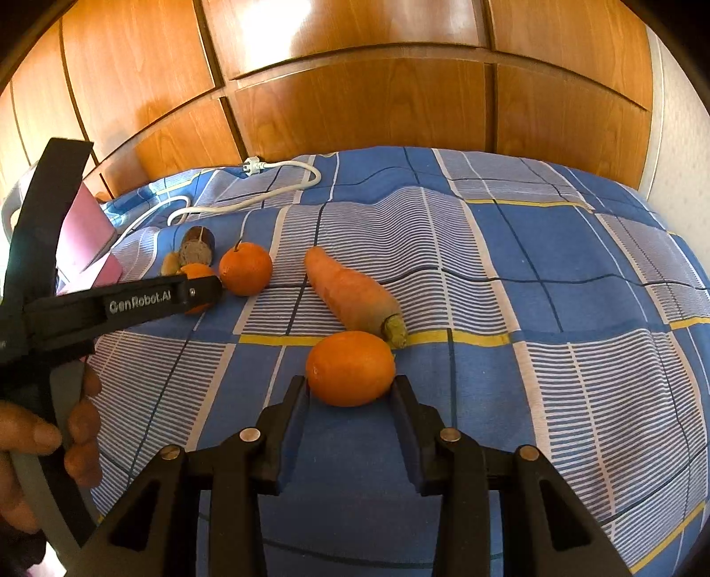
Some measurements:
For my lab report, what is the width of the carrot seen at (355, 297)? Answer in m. about 0.03 meters
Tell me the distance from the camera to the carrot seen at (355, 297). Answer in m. about 0.14 meters
